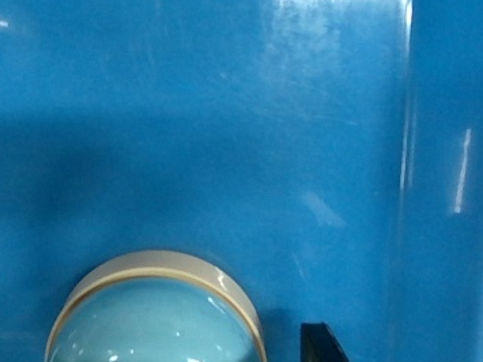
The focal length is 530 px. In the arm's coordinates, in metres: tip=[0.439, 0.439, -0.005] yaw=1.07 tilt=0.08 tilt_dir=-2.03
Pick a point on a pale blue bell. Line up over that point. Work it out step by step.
Pale blue bell: at (158, 357)
Spot straight below the gripper: (145, 333)
Offset right in the picture ≈ 0.008 m
Offset up in the picture ≈ 0.012 m (as if seen from straight overhead; perspective puts the point's pixel below the landing spot)
Picture right, in the arm's axes = (cos(yaw), sin(yaw)) = (cos(1.07), sin(1.07)) = (0.480, 0.877)
Picture up, in the arm's axes = (-sin(yaw), cos(yaw)) = (-0.877, 0.480)
Move = offset right * picture right + offset up * picture up = 0.008 * (0.480, 0.877) + 0.012 * (-0.877, 0.480) = (-0.007, 0.013) m
Goal = tip + move = (0.439, 0.439) + (-0.007, 0.013) = (0.432, 0.452) m
Length of the move = sqrt((-0.007)^2 + 0.013^2) = 0.015 m
Lined up to begin with (within 0.02 m)? 0.015 < 0.02, so yes
